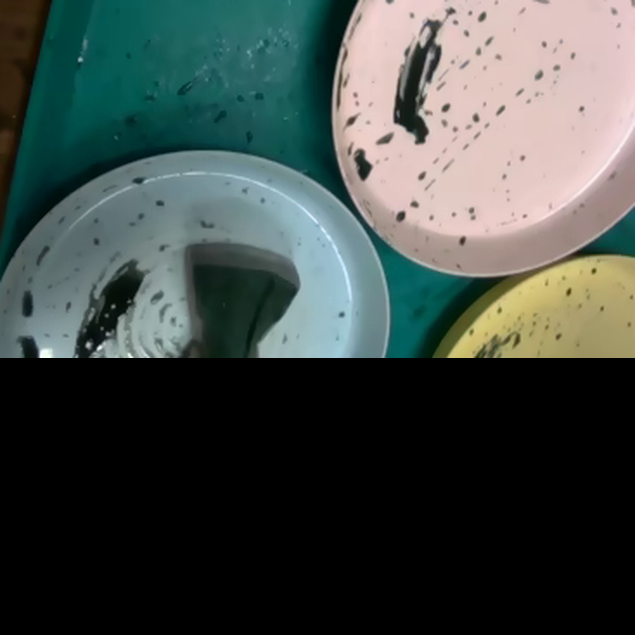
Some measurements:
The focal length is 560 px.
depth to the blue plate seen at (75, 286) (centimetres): 24.7
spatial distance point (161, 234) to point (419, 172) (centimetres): 12.8
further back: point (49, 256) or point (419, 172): point (419, 172)
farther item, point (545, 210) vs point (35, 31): point (545, 210)
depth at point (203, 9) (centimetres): 24.0
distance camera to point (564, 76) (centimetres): 28.8
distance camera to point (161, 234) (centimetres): 25.5
